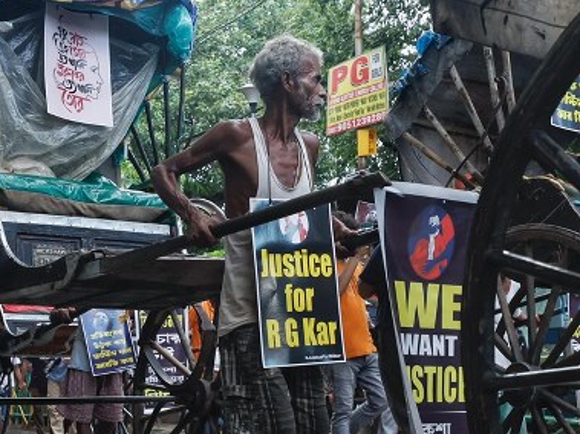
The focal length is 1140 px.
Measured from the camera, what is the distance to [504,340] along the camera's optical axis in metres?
5.45

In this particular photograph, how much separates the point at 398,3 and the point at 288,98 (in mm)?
15508

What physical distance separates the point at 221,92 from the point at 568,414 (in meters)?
20.6

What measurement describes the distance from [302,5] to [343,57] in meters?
4.63

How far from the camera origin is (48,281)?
5455 mm

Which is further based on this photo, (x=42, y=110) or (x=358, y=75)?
(x=358, y=75)

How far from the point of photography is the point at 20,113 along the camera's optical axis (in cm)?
886

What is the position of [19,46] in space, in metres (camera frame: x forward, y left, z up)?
(8.95, 2.13, 1.34)

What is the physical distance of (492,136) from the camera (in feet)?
36.6

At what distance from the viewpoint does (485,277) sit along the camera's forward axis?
2.51 metres

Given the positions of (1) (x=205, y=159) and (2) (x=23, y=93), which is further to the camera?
(2) (x=23, y=93)

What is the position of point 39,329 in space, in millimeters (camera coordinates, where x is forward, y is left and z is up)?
(8520, 1891, -846)

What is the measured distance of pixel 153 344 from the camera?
719 cm

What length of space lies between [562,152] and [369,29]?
18370mm

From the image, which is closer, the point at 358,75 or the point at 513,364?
the point at 513,364

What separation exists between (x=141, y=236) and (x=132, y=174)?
19.6 meters

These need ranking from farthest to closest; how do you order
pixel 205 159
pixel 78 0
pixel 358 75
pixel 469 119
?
pixel 358 75 > pixel 469 119 > pixel 78 0 > pixel 205 159

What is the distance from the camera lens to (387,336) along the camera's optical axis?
14.8 ft

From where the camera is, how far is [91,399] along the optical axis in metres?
5.72

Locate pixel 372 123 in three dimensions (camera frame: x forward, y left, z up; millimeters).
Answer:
(15647, -1113, 1271)

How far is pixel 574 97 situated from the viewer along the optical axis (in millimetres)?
9330

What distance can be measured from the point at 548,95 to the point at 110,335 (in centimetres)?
698

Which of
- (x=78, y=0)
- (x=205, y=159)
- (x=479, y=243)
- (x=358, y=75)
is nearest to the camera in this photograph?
(x=479, y=243)
